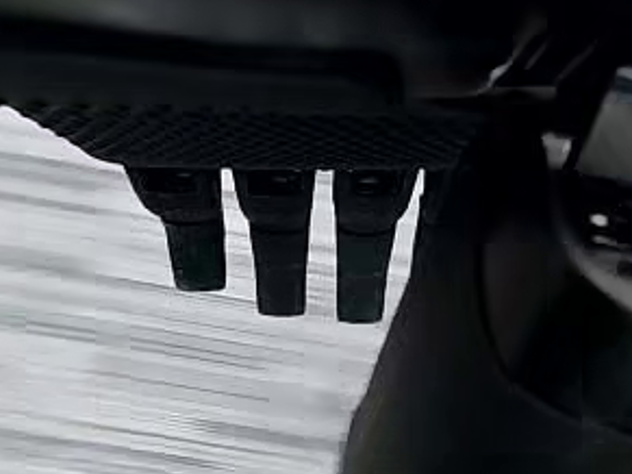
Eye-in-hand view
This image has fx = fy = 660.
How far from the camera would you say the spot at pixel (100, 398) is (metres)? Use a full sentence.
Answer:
From the lens, the spot at pixel (100, 398) is about 0.560 m away.
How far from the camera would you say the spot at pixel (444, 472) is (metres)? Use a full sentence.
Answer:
From the lens, the spot at pixel (444, 472) is about 0.067 m away.
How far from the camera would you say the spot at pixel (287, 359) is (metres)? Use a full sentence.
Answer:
From the lens, the spot at pixel (287, 359) is about 0.569 m away.
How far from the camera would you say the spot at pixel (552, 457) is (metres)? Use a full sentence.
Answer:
From the lens, the spot at pixel (552, 457) is about 0.060 m away.
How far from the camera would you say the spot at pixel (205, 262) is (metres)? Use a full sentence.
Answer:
From the lens, the spot at pixel (205, 262) is about 0.184 m away.
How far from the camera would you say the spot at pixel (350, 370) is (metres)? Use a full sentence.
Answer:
From the lens, the spot at pixel (350, 370) is about 0.569 m away.
